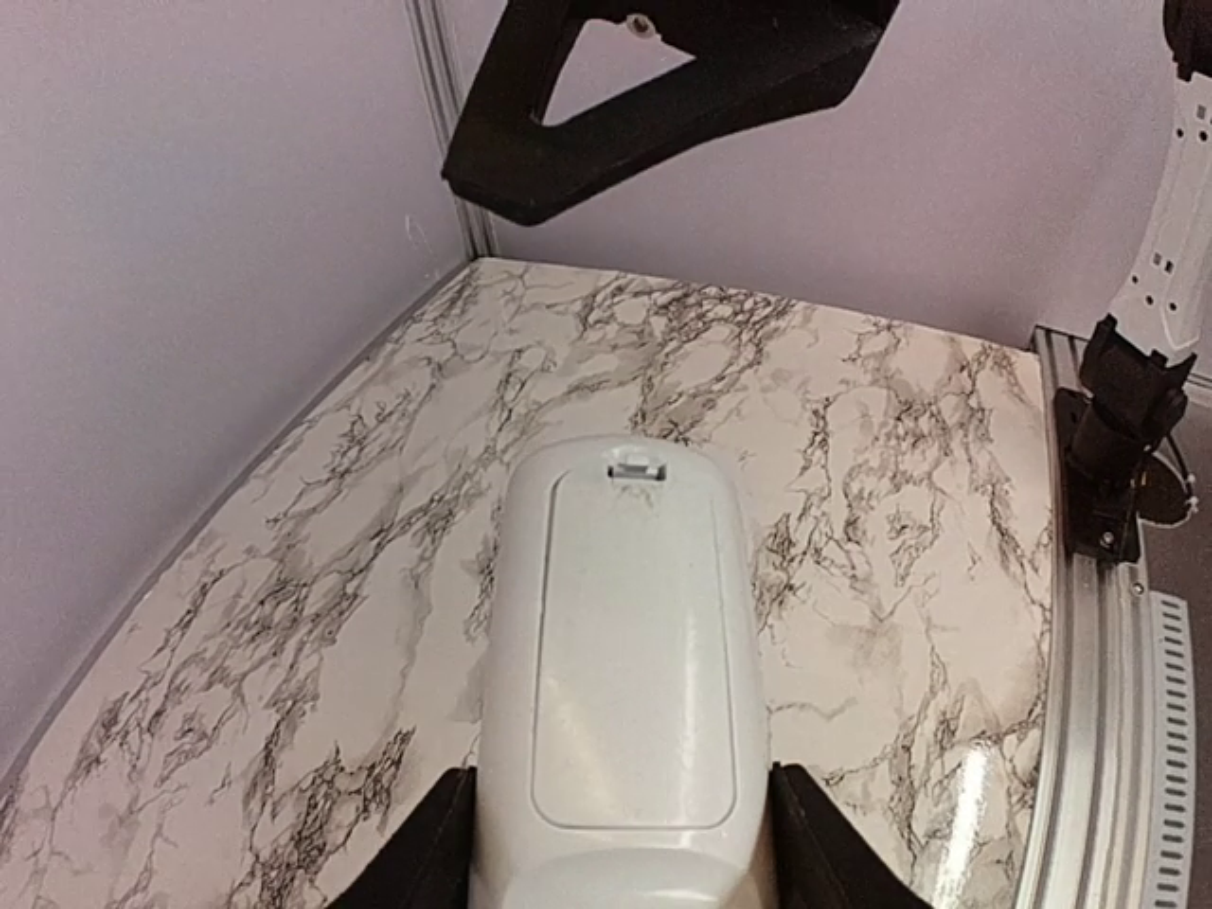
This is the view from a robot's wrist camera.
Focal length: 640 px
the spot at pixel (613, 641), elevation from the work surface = 29.0cm
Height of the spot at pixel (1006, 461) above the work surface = 0.0cm
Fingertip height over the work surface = 27.0cm
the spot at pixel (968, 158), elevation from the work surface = 17.4cm
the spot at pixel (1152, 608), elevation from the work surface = 0.0cm
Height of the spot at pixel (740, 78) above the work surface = 35.2cm
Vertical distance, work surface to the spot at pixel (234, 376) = 7.6cm
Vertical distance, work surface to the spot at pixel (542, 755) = 28.9cm
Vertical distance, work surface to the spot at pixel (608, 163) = 34.4cm
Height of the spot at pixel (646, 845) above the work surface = 28.7cm
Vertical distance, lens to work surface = 37.3cm
